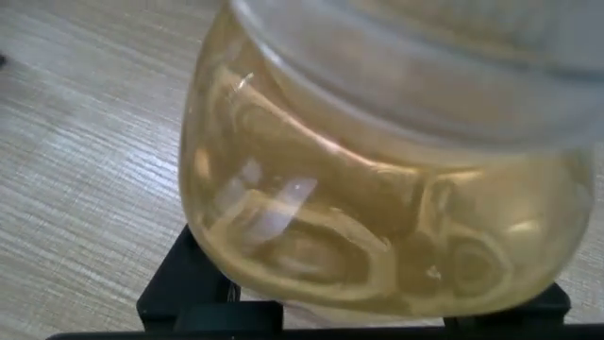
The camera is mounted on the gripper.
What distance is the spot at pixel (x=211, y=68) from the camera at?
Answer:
Estimated at 20.9 cm.
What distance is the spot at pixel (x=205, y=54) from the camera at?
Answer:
Estimated at 21.9 cm.
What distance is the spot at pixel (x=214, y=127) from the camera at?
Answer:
Estimated at 18.8 cm.
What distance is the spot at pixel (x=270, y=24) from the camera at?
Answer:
Estimated at 22.0 cm.
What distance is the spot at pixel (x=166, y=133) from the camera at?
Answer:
Estimated at 19.8 cm.
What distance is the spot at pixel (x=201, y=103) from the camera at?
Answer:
Estimated at 19.8 cm.
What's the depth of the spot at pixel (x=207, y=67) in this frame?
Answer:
21.2 cm or so.
